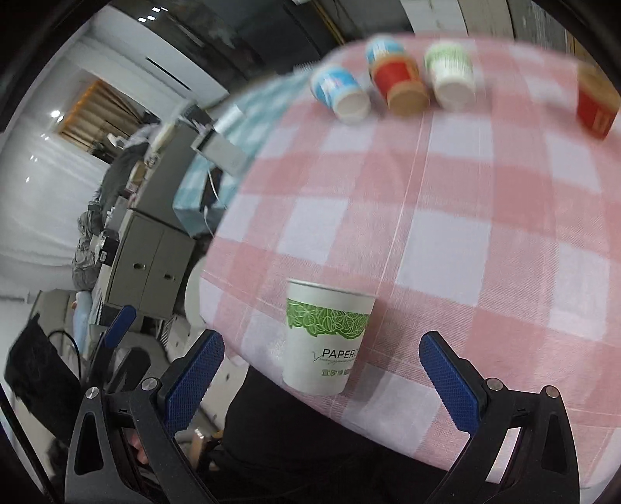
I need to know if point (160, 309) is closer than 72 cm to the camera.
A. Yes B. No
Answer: B
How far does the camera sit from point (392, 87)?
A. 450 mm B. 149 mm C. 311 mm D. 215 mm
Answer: D
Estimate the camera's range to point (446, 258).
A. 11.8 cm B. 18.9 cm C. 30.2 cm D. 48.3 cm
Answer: B
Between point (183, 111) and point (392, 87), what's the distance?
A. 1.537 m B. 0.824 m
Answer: A
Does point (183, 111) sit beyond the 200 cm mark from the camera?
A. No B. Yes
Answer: A
